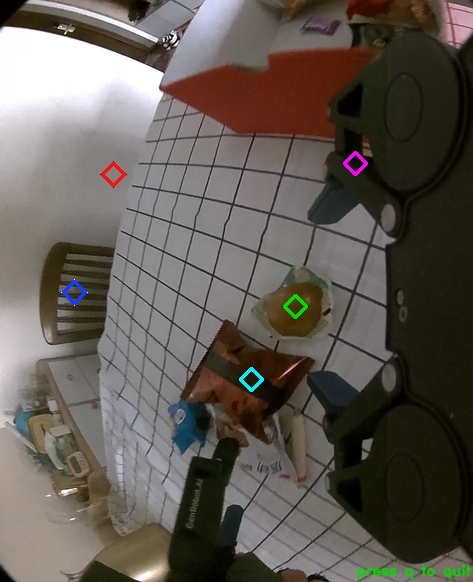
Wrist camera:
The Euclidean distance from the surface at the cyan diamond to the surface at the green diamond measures 6.5 cm.
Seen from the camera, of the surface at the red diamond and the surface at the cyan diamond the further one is the surface at the red diamond.
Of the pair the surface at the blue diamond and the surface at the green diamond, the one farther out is the surface at the blue diamond.
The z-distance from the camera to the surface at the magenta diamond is 7.1 cm.
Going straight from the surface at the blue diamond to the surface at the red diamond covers 48.2 cm.
